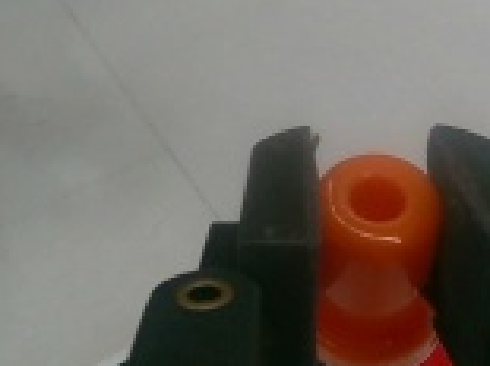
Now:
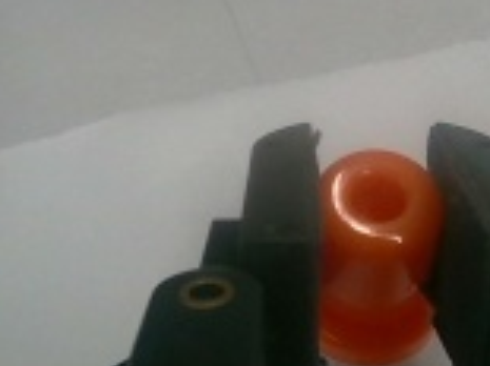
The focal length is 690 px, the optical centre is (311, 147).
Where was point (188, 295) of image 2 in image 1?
on the gripper
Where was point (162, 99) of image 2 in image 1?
out of view
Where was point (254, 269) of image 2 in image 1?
on the gripper
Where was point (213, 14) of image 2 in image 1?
out of view
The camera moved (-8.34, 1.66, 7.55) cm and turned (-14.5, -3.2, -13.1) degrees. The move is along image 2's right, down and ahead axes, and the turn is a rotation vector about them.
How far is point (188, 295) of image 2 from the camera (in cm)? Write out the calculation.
Same point in image 1: it moves with the camera, so can't triangulate
Depth ≈ 6.5 cm
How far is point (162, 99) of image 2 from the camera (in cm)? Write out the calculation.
Same point in image 1: out of view, so can't triangulate
Depth ≈ 14.7 cm
